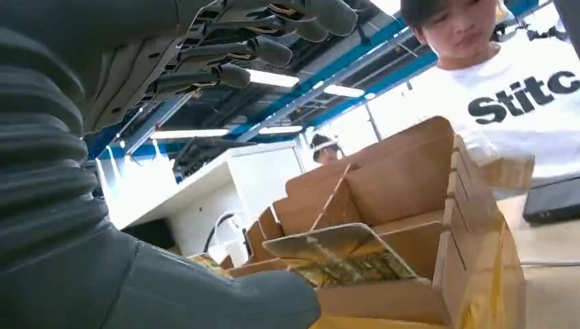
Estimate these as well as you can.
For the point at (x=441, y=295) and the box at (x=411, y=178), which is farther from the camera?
I think the box at (x=411, y=178).

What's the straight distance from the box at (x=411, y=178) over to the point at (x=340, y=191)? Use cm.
Somewhere around 6.0 centimetres.

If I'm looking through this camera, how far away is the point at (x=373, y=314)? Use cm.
The point at (x=373, y=314) sits about 13.6 centimetres away.

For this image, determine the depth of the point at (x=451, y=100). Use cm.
69.8 centimetres from the camera.

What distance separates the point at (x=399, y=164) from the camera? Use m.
Estimated at 0.251 metres.

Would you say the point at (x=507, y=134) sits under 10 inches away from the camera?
no

